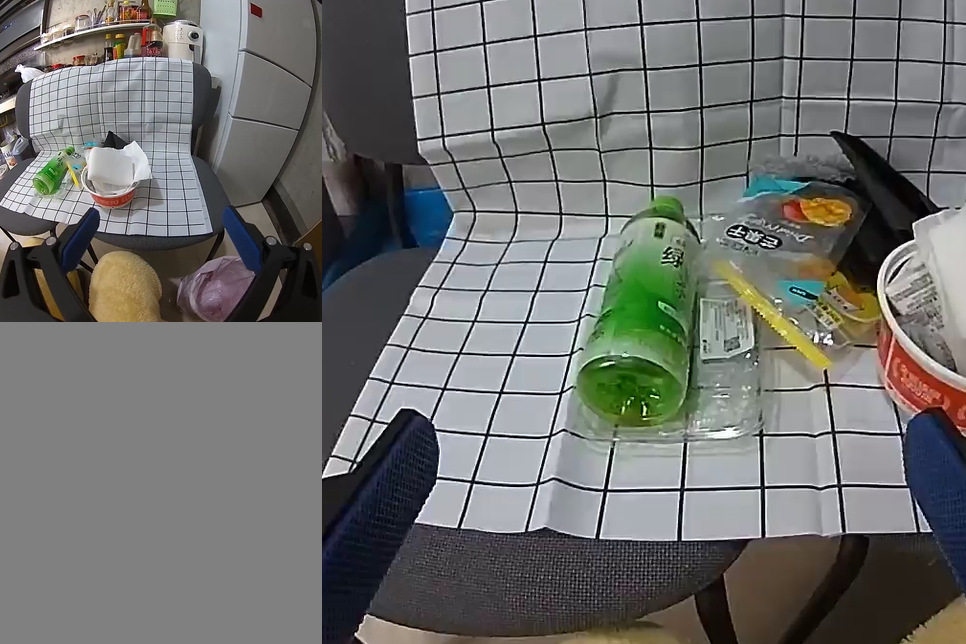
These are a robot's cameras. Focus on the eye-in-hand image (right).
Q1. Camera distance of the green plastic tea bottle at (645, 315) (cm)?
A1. 36.4

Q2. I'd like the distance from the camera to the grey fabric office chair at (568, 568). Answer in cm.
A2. 32.2

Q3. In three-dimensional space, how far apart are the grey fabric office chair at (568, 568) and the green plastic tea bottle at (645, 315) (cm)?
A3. 16.1

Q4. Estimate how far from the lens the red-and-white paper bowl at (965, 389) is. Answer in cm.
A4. 29.0

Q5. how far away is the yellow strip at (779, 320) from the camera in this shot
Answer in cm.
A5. 38.4

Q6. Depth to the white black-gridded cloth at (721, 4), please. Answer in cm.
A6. 43.3

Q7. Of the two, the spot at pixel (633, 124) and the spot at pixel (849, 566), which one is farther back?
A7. spot at pixel (633, 124)

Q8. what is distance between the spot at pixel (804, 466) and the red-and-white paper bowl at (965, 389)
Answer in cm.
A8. 10.7

